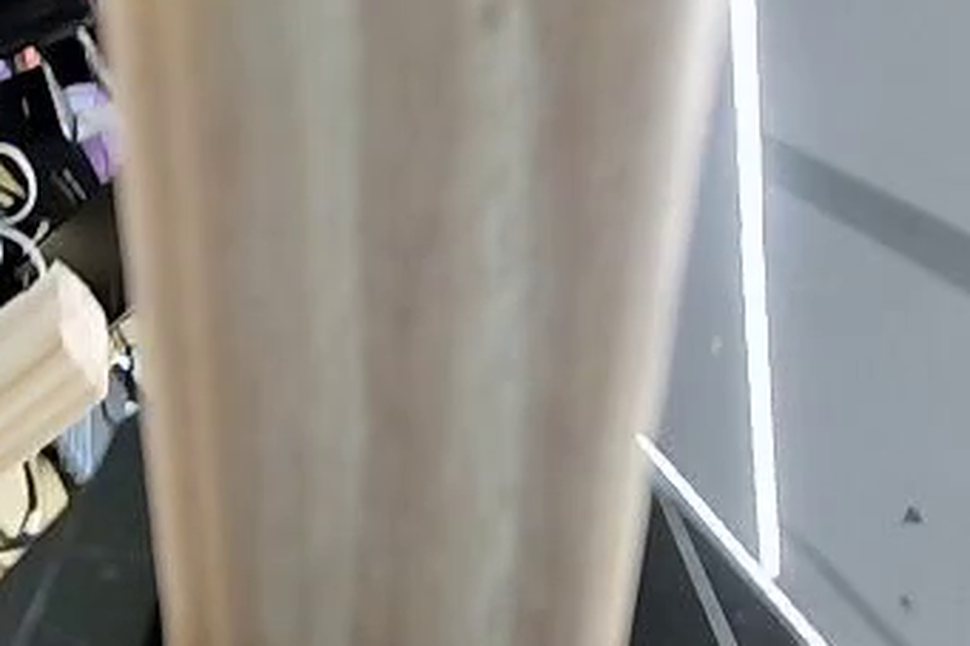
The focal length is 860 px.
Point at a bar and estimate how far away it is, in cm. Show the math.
Location: (411, 368)
Endpoints: (143, 335), (667, 335)
Apparent size = 667 - 143 = 524 px
Actual size: about 3.3 cm
Depth = focal length * actual size / apparent size = 860 * 3.3 / 524 = 5.4 cm
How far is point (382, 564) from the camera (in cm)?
5.5
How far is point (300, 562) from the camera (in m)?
0.056
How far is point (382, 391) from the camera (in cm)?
5.2
